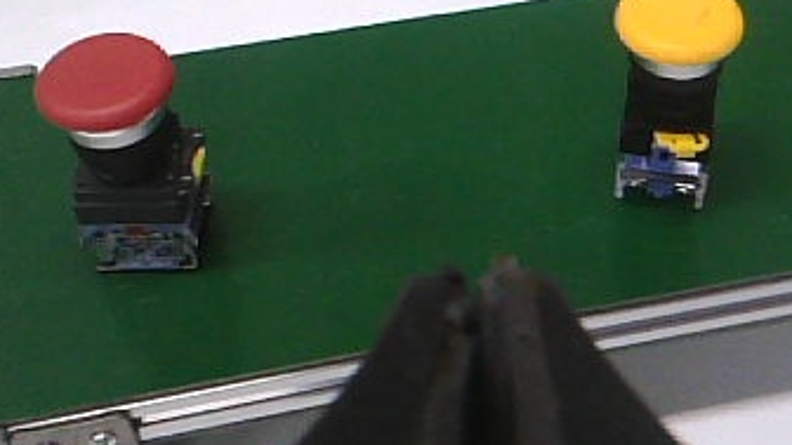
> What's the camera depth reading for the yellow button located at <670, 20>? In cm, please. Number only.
34.4
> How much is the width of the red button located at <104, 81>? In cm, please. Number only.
3.7
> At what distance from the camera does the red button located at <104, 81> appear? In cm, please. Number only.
32.8
